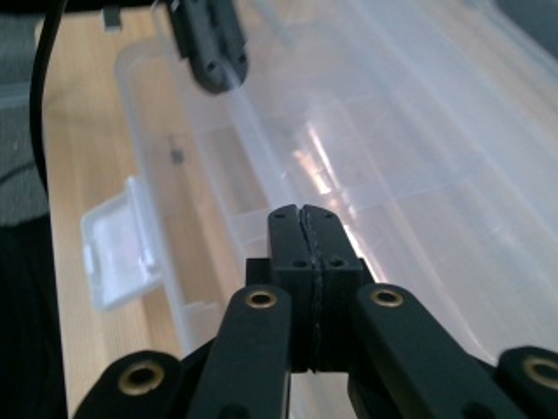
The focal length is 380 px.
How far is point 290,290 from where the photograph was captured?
7.8cm

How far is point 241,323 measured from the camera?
0.062 meters

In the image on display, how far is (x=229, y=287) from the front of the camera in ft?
0.983

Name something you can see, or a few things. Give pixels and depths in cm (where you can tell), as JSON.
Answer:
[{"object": "latch", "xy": [117, 254], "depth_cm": 23.1}, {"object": "tray", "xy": [421, 173]}]

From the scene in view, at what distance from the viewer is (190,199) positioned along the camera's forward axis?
13.35 inches

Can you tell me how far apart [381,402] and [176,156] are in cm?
33.3

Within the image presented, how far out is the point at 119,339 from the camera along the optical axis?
0.268 meters

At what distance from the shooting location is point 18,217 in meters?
1.012

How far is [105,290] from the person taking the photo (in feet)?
0.720

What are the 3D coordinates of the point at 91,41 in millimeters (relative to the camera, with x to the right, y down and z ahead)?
(-224, -201, 444)

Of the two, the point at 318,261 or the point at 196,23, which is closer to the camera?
the point at 318,261

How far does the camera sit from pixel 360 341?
7.3 cm

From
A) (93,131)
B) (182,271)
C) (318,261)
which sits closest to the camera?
(318,261)

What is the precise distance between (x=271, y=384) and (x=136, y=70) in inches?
11.97

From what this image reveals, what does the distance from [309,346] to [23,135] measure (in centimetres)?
139.3

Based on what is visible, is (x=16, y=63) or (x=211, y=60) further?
(x=16, y=63)

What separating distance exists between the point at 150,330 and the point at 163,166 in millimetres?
153

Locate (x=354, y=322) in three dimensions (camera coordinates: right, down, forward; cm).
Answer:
(1.4, 2.1, 6.9)
